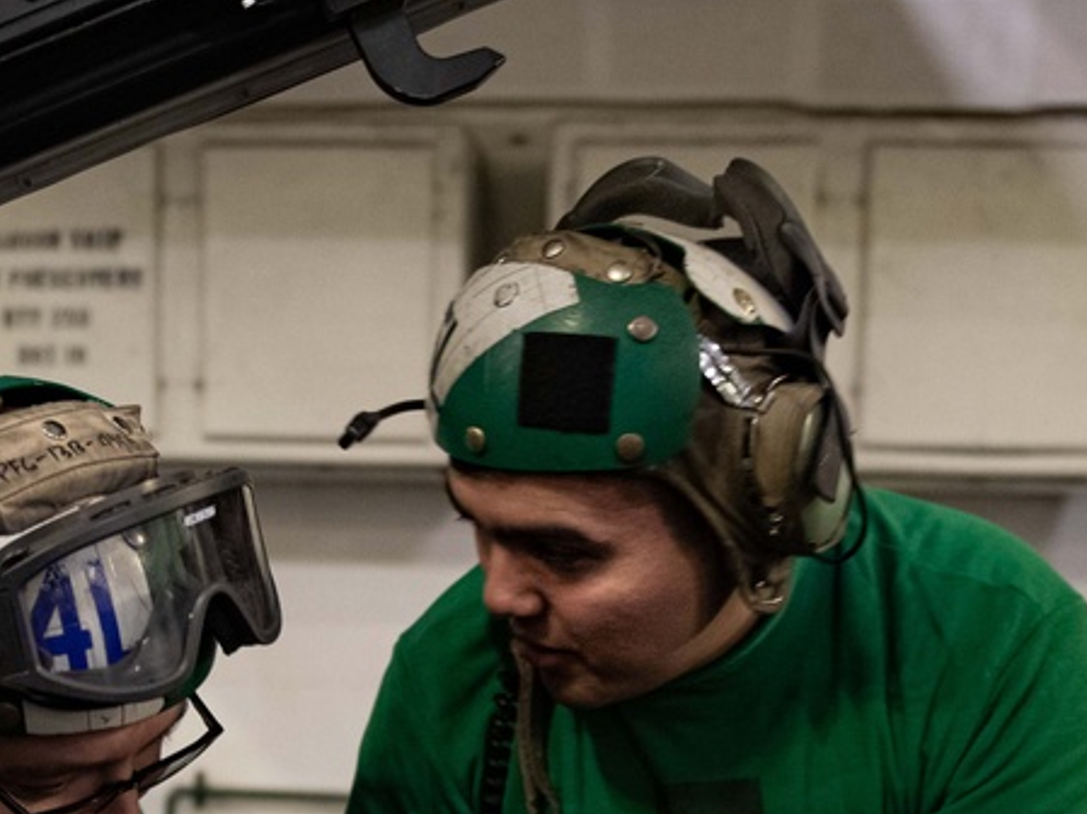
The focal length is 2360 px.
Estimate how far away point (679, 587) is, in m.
1.305
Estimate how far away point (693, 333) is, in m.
1.237
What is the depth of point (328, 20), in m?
1.228
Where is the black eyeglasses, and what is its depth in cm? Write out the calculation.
Pixel: (105, 795)
Edges: (6, 805), (221, 735)
Size in pixels = sqrt((221 - 6)**2 + (805 - 735)**2) = 226 px
Physical size ~ 11.5 cm
Depth = focal length * physical size / size in pixels = 2360 * 11.5 / 226 = 120.1 cm
